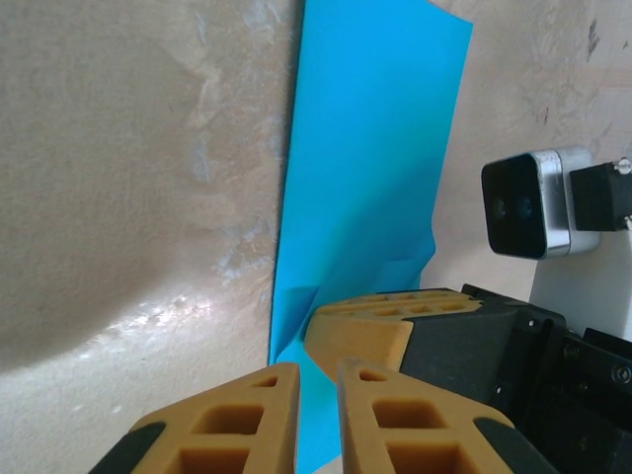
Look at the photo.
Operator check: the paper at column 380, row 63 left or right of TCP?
right

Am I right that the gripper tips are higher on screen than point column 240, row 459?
yes

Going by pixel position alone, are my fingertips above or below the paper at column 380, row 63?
below

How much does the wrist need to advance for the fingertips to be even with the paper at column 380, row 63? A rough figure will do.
7 centimetres

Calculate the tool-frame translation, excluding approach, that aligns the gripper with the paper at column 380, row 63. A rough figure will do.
right 2 centimetres, up 7 centimetres

